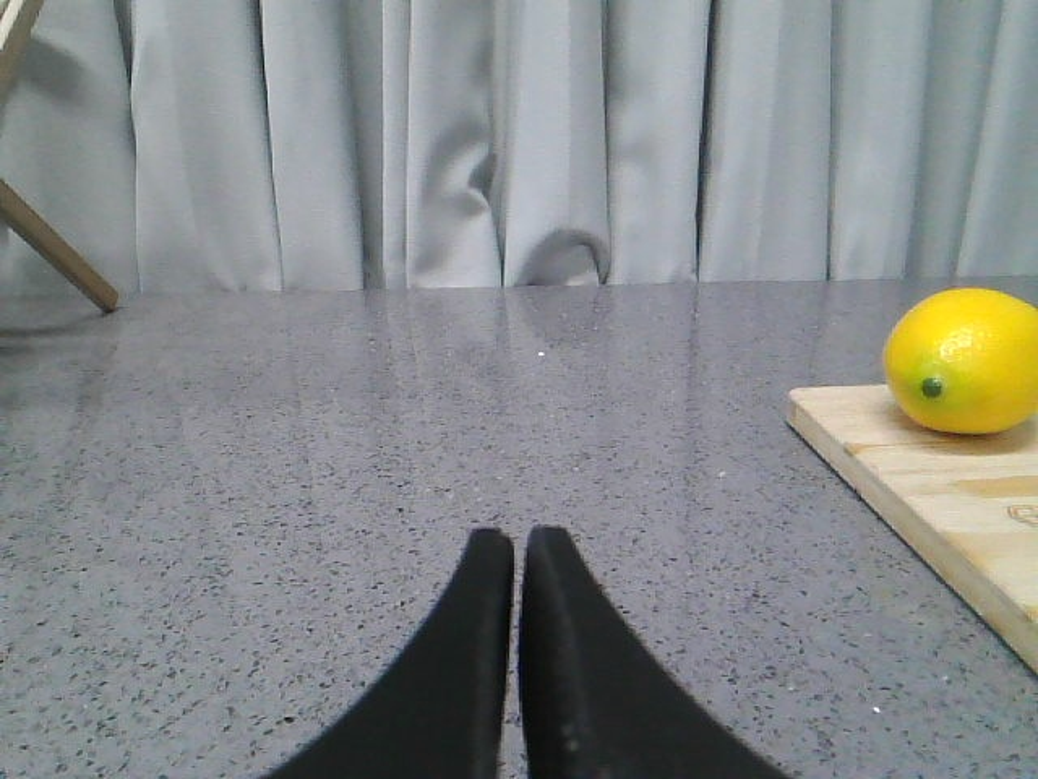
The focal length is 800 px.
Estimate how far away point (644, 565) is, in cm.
29.9
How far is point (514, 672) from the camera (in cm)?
22.9
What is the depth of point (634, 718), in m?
0.070
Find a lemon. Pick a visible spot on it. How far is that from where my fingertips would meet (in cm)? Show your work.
Where the fingertips would meet: pixel (517, 584), depth ≈ 11.6 cm
Lemon: pixel (960, 356), depth ≈ 33.1 cm
Ahead = object depth - fingertip depth = 33.1 - 11.6 = 21.5 cm
Right of the fingertips ≈ 18.1 cm
Down from the fingertips ≈ -3.3 cm
Total distance = √(ahead² + right² + down²) = √(21.5² + 18.1² + (-3.3)²) = 28.3 cm
